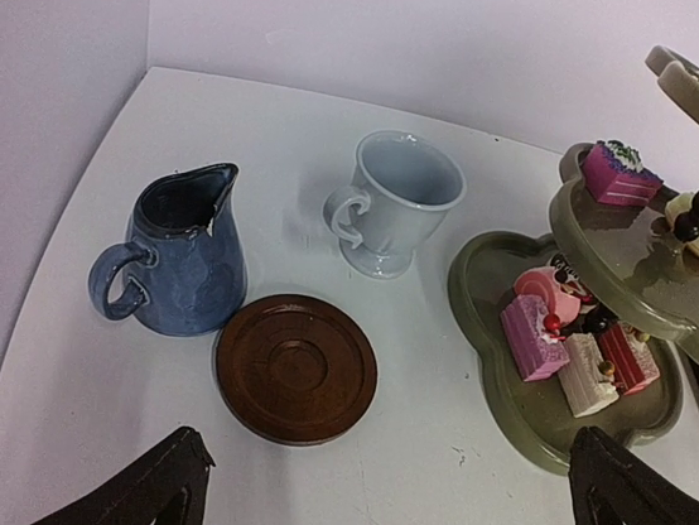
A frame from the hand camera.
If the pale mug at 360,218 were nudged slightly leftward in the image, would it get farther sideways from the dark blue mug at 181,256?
no
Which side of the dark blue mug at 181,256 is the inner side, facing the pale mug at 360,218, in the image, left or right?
right
